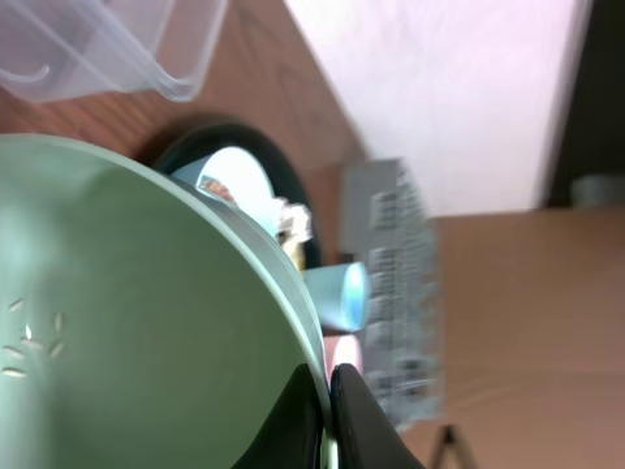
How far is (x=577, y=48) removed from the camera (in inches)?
23.78

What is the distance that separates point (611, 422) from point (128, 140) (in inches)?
44.49

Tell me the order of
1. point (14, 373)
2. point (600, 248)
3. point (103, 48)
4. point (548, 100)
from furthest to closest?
point (600, 248), point (548, 100), point (103, 48), point (14, 373)

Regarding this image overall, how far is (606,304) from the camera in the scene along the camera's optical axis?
39.03 inches

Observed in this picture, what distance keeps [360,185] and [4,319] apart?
2.098 ft

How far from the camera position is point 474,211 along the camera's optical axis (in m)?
1.160

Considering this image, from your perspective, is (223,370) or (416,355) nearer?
(223,370)

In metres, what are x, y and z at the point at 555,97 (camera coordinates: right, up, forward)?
(0.404, 0.229, 0.685)

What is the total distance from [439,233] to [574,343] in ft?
1.403

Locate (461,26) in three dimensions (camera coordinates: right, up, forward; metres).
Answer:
(0.202, 0.282, 0.564)

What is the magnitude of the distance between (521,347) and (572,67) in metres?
0.684

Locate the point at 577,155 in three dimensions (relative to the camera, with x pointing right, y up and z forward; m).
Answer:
(0.604, 0.180, 0.938)

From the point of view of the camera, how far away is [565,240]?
1.068m

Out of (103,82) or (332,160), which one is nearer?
(103,82)

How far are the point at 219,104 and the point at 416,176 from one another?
0.672m

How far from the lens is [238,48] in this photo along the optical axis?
0.444 meters

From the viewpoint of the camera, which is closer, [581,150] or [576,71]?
[576,71]

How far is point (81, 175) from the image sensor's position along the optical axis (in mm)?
107

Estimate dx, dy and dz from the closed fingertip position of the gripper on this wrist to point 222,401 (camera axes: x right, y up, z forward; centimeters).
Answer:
(-3.0, -1.8, 3.6)

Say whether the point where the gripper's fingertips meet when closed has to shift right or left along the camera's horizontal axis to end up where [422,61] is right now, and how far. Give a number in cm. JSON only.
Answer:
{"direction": "right", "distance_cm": 16.4}

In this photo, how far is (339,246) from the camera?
0.705m

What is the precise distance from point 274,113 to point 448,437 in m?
0.473

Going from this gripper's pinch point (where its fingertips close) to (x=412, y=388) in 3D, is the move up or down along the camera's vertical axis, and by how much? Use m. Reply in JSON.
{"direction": "down", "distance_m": 0.329}

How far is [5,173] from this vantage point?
0.100 meters

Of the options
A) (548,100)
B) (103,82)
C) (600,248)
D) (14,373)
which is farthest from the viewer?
(600,248)

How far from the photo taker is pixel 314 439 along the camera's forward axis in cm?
6.6

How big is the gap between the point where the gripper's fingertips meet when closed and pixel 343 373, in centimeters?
1.4
